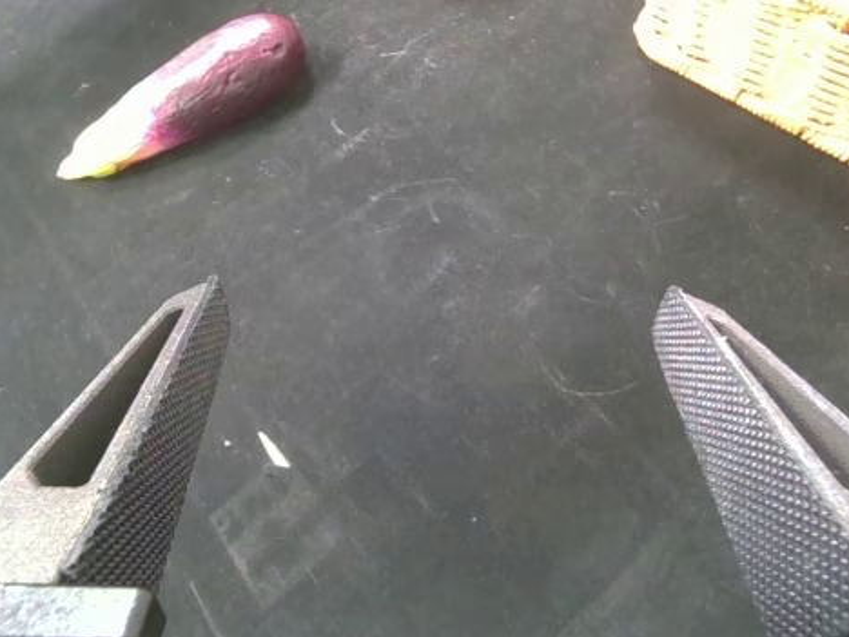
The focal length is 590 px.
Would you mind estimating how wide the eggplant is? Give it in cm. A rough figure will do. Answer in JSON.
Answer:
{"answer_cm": 4}
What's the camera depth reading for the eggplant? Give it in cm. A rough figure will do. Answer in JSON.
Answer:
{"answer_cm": 32}
